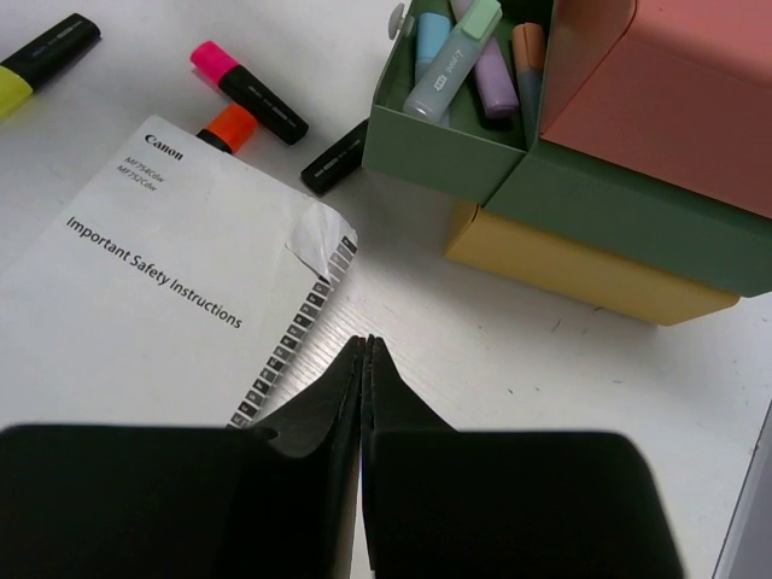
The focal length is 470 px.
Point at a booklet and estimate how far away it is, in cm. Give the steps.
Location: (167, 298)
Edge pixels: (37, 238), (272, 384)
Apparent size = sqrt((272 - 37)**2 + (384 - 238)**2) = 277 px
Physical size ~ 18.0 cm
Depth = focal length * physical size / apparent size = 470 * 18.0 / 277 = 30.5 cm
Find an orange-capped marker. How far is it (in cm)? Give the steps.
Location: (234, 126)
Edge pixels: (216, 117), (243, 144)
Apparent size = sqrt((243 - 216)**2 + (144 - 117)**2) = 38 px
Physical size ~ 2.8 cm
Depth = focal length * physical size / apparent size = 470 * 2.8 / 38 = 34.6 cm
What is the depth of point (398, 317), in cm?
34.5
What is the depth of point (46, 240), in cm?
30.0
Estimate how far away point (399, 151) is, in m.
0.264
